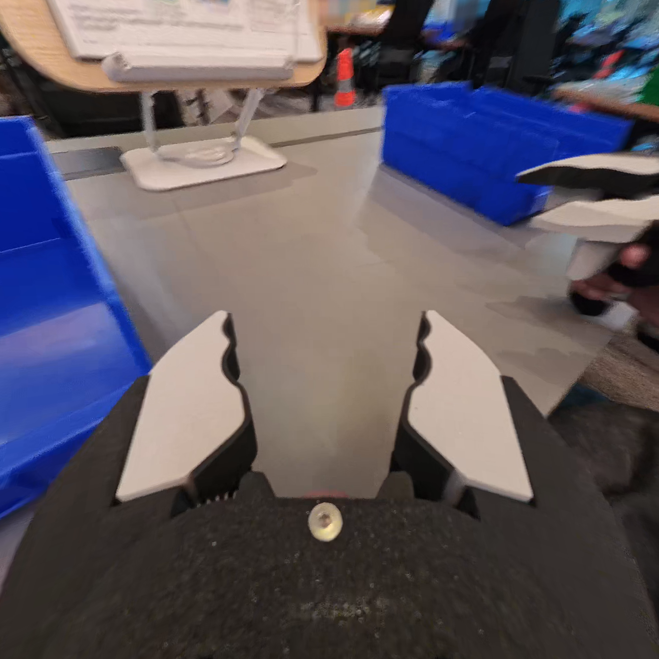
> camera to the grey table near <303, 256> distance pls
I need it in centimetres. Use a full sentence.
The camera sees the grey table near <303, 256> at a depth of 31 centimetres.
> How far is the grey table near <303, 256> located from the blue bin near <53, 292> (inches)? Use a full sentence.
The estimated distance from the blue bin near <53, 292> to the grey table near <303, 256> is 9 inches.
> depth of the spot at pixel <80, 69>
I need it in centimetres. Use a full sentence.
The distance from the camera to the spot at pixel <80, 69> is 27 centimetres.
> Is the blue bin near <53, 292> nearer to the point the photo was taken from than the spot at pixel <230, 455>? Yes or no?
no
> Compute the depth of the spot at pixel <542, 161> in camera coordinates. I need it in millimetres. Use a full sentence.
From the viewpoint of this photo, the spot at pixel <542, 161> is 314 millimetres away.
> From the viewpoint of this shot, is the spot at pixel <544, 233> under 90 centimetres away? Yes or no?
yes
